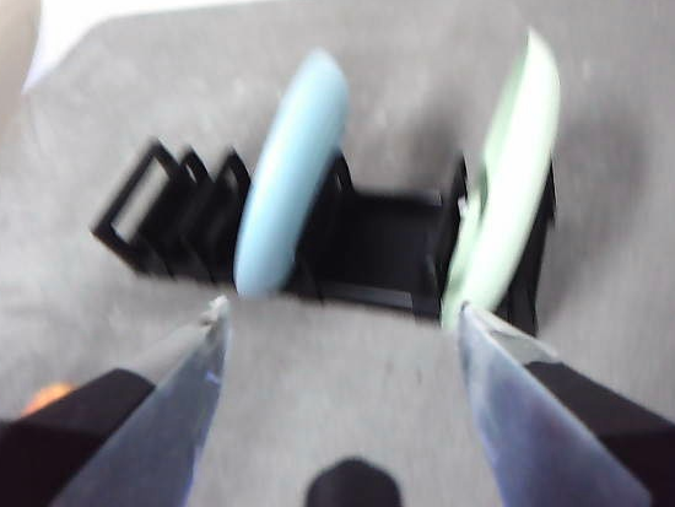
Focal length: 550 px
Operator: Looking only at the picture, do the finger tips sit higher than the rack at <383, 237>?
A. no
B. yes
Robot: A. no
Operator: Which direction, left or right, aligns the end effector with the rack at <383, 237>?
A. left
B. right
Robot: B. right
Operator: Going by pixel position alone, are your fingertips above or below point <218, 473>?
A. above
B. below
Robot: A. above
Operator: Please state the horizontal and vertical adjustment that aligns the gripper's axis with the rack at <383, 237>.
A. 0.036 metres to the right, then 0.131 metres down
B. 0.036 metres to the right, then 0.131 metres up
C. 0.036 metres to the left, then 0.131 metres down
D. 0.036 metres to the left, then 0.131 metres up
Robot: A. 0.036 metres to the right, then 0.131 metres down
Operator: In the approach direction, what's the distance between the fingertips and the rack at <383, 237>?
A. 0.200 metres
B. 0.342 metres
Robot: B. 0.342 metres
